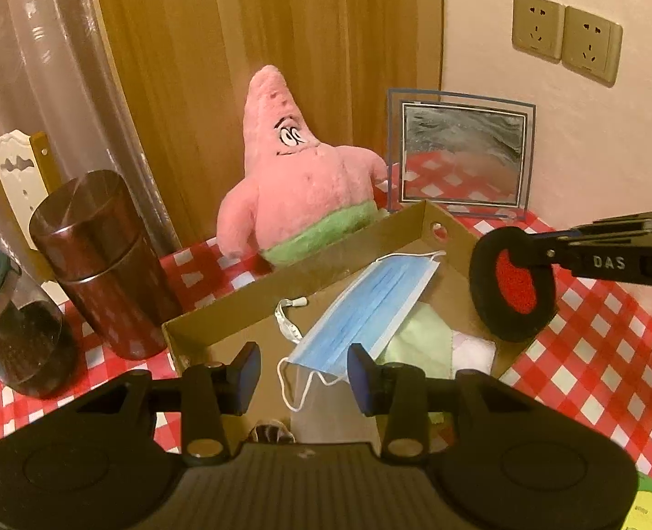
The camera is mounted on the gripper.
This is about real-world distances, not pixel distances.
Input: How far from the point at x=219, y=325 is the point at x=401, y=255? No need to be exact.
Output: 22 cm
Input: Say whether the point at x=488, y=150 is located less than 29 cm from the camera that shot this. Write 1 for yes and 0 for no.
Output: 0
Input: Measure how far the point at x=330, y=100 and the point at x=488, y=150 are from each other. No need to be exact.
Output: 23 cm
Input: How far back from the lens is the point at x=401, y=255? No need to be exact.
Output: 41 cm
